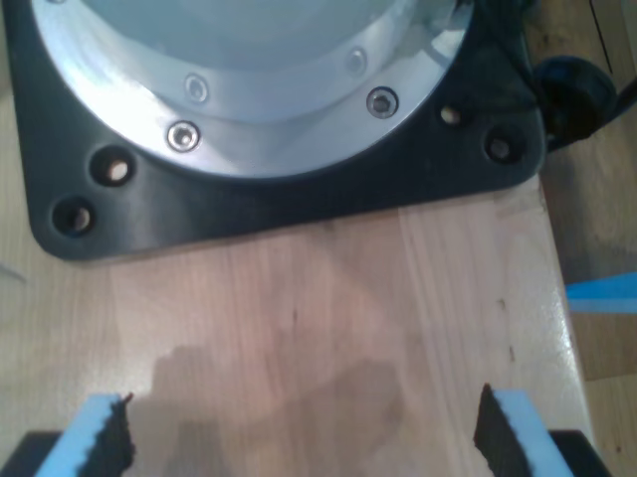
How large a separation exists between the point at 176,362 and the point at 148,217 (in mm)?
41

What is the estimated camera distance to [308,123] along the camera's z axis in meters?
0.14

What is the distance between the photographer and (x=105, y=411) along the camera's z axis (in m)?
0.12

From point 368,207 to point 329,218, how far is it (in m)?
0.01

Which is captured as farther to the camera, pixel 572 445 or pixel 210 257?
pixel 210 257

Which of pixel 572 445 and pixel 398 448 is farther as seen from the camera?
pixel 398 448

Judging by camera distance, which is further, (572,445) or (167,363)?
(167,363)

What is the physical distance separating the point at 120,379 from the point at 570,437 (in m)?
0.12

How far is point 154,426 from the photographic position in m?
0.17

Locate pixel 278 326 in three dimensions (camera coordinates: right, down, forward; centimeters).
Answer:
(-1.2, 2.4, 17.2)

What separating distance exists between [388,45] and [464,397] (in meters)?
0.10

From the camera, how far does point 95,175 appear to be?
0.17 m

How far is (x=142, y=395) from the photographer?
6.69 inches

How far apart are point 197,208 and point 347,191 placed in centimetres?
4.2

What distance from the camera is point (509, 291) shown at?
0.17 m

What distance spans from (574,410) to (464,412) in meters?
0.03

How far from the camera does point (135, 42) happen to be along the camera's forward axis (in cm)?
9.8

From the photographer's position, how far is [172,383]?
170 mm

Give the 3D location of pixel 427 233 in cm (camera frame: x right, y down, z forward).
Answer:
(3.1, -0.3, 17.5)

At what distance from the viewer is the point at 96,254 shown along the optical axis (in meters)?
0.17

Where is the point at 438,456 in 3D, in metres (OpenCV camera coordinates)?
(0.033, 0.060, 0.170)
